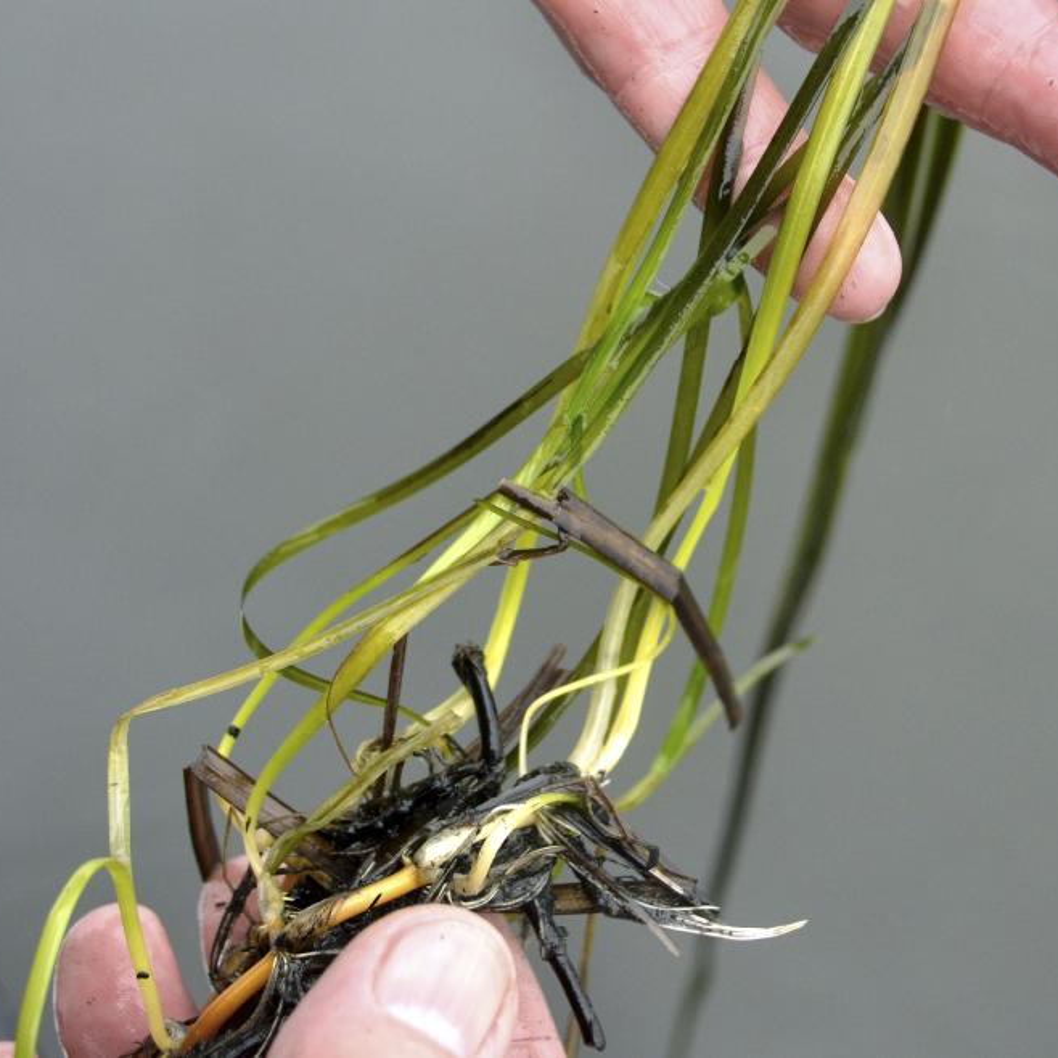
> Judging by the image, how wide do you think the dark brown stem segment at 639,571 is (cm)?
0.4
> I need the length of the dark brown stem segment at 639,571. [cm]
4.0
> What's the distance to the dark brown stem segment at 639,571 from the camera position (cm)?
23.5
